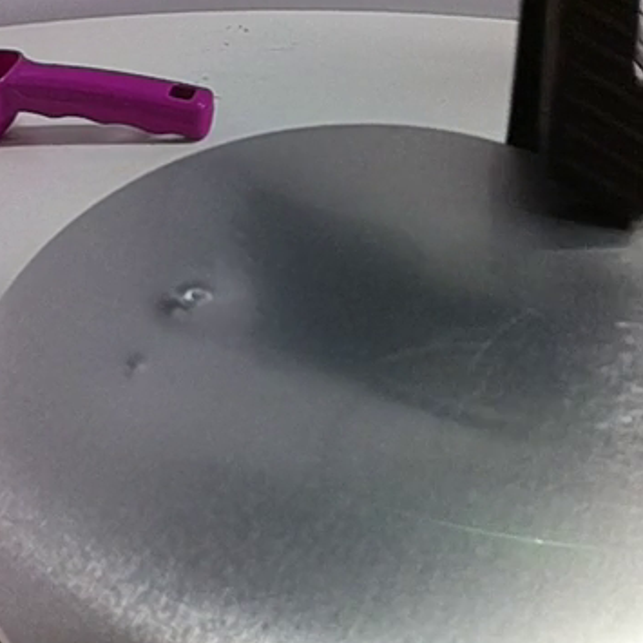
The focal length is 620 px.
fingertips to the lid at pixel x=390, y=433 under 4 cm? Nope.
